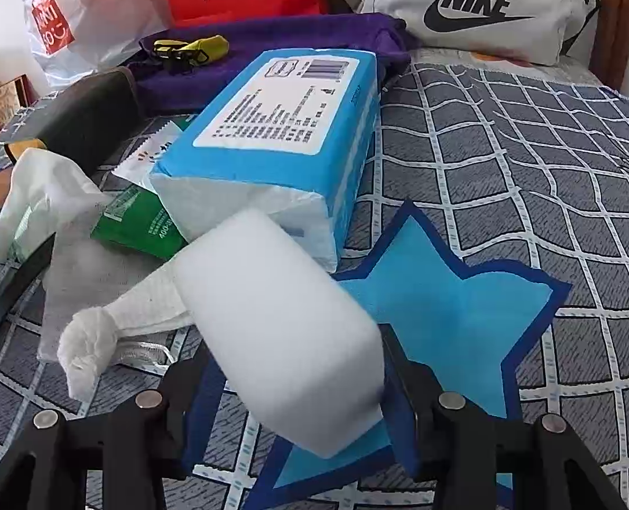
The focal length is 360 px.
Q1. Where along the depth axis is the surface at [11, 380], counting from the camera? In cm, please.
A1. It's 14.2 cm away.

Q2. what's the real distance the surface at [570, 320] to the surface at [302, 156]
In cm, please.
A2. ~14.9 cm

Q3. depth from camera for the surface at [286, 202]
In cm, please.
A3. Around 14.5 cm.

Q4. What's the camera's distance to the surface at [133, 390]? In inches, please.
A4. Its depth is about 5.6 in.

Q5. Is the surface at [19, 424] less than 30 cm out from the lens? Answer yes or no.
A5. Yes.

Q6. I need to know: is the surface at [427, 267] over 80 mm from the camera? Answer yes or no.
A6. Yes.

